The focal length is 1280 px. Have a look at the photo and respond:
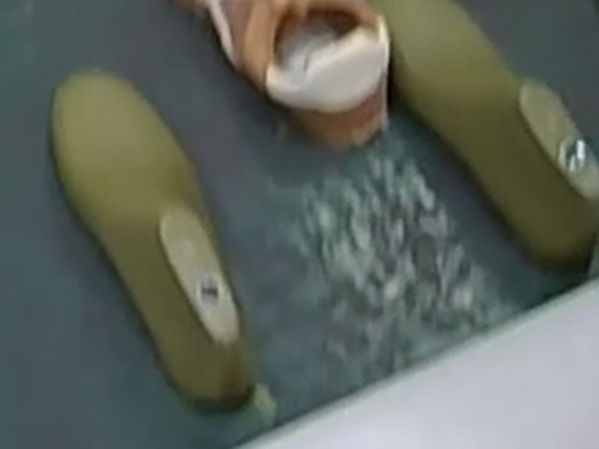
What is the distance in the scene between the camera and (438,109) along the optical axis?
2.849ft

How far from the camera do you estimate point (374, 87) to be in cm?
88.0

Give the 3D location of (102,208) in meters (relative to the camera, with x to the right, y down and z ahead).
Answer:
(-0.125, -0.010, 0.800)

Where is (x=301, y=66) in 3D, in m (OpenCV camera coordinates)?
(0.001, -0.106, 0.855)

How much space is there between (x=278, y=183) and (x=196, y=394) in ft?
0.589

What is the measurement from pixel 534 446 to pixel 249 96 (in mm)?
326

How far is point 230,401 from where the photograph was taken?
0.766 m

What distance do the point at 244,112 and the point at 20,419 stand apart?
279 millimetres

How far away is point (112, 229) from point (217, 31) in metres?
0.189

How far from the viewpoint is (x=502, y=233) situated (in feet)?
2.879

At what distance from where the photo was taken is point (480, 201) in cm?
88.5

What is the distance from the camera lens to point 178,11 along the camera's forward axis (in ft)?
3.113

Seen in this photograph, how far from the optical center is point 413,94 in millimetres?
879

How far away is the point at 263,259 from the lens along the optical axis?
82.7cm

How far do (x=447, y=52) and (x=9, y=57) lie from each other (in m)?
0.312

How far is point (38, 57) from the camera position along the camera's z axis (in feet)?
2.996

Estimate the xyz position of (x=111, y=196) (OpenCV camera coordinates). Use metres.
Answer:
(-0.119, -0.018, 0.801)

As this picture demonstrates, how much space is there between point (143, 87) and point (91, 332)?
0.675 feet

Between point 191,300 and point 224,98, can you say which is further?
point 224,98
